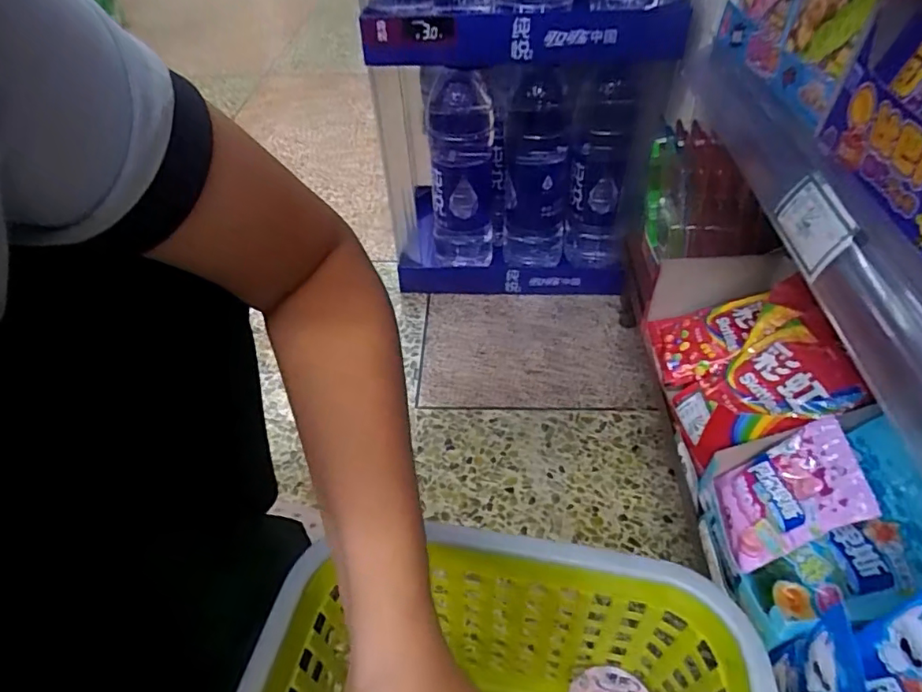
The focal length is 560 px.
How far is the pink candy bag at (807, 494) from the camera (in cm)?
37.7
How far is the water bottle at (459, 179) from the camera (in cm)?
76.7
